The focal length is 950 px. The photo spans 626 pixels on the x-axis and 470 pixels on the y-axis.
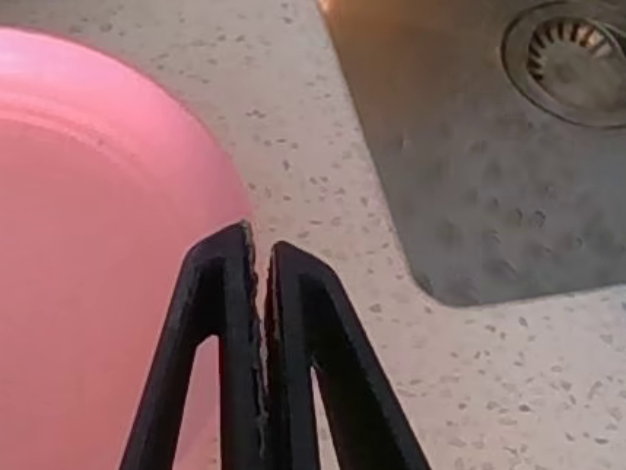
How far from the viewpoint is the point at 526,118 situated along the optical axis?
68.1cm

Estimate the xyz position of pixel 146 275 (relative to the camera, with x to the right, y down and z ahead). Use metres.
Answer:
(-0.054, 0.013, 0.305)

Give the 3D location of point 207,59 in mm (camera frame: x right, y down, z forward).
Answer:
(-42, -68, 372)

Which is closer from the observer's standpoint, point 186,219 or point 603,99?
point 186,219

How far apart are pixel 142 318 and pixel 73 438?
1.76 inches

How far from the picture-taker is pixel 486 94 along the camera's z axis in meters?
0.688

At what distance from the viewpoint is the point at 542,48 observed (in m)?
0.719

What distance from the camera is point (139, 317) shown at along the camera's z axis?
29.7 cm

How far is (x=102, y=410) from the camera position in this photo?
0.912 feet

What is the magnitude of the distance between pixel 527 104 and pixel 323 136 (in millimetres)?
364

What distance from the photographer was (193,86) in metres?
0.363

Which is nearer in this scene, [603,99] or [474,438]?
[474,438]

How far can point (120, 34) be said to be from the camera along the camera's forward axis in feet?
1.229

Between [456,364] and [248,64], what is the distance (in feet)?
0.465

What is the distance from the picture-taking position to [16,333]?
0.290 metres

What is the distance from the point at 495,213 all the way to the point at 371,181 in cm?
29.6

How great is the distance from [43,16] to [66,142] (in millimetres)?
76

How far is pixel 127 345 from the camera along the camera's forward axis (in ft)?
0.956

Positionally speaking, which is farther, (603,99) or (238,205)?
(603,99)

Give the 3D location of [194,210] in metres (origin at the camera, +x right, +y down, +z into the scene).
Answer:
(-0.039, -0.008, 0.310)

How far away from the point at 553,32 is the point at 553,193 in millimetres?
145
